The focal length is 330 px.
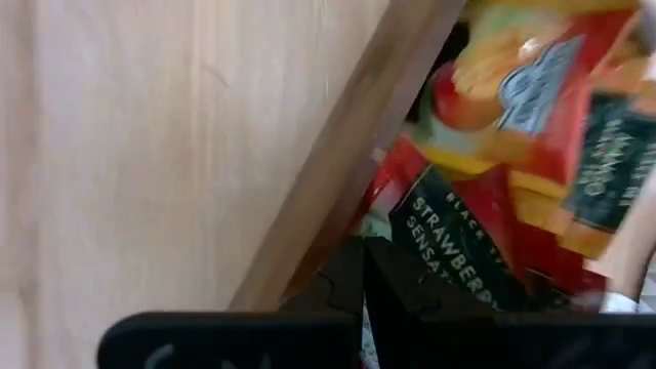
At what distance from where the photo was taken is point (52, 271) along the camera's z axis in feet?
0.392

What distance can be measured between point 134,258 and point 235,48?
0.294 ft

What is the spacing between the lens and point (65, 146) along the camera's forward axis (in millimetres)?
113

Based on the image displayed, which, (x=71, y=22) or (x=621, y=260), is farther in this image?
(x=621, y=260)

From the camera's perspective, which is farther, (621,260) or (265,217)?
(621,260)

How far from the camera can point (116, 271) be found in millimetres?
127

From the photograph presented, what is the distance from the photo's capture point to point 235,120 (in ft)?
0.430

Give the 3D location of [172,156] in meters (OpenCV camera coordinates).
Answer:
(-0.060, -0.011, 0.126)

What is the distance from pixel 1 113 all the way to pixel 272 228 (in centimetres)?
9.8

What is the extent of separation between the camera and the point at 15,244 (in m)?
0.114

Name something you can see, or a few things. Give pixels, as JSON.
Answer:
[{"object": "dark sachet", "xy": [457, 241]}]

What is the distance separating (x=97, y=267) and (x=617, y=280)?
32.0 cm

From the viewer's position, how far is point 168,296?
0.443 ft

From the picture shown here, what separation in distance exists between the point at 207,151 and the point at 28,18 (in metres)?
0.066

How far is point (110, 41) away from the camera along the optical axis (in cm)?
11.2

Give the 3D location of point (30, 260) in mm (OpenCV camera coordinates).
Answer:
(-106, 27, 117)

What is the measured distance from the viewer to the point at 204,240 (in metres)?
0.136

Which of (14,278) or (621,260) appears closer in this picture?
(14,278)
